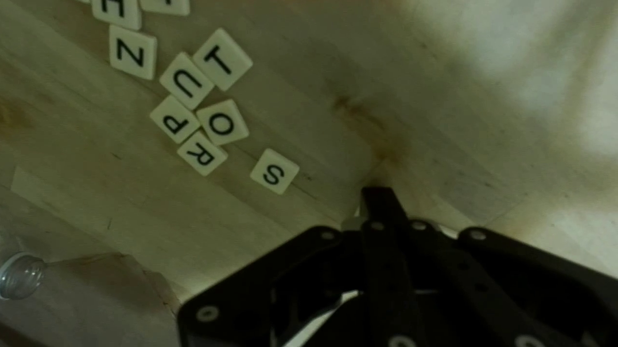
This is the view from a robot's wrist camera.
d(the surface at [217, 285], the surface at [347, 95]): 9.2 centimeters
depth reading for the surface at [69, 324]: 28.4 centimeters
the surface at [69, 324]–the surface at [125, 251] distance: 11.5 centimeters
viewer distance to the surface at [125, 251]: 22.9 centimeters
3D distance between the surface at [73, 234] and the surface at [206, 45]: 16.6 centimeters
farther-by the surface at [73, 234] vs the surface at [420, 207]: 5.5 centimeters
